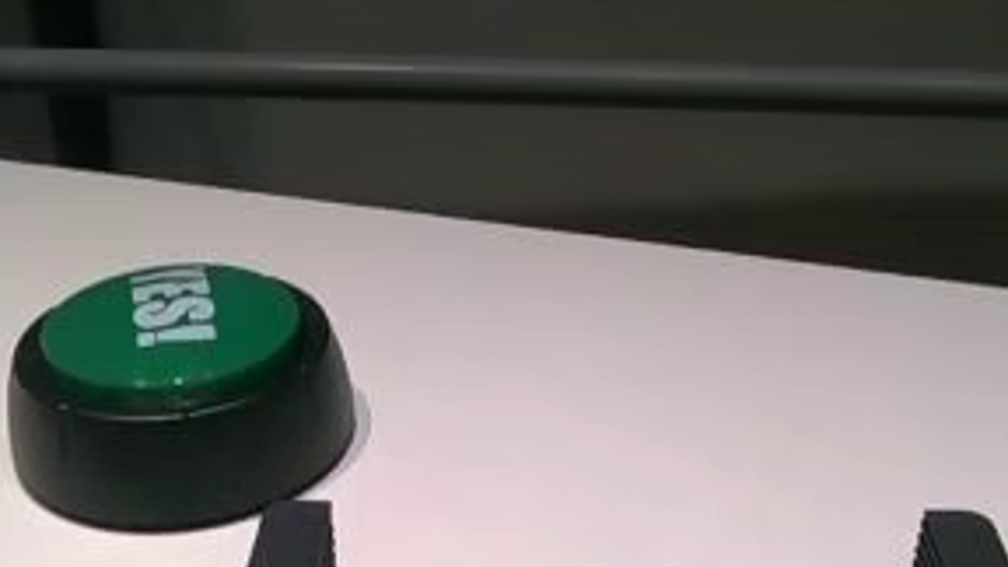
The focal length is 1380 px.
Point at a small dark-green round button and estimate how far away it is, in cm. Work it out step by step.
Pixel: (180, 393)
Edge pixels: (12, 395), (351, 395)
Apparent size = 351 - 12 = 339 px
Actual size ≈ 8.1 cm
Depth = focal length * actual size / apparent size = 1380 * 8.1 / 339 = 33.0 cm
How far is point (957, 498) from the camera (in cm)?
34.3
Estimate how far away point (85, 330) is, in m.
0.340
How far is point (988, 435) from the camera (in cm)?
36.7
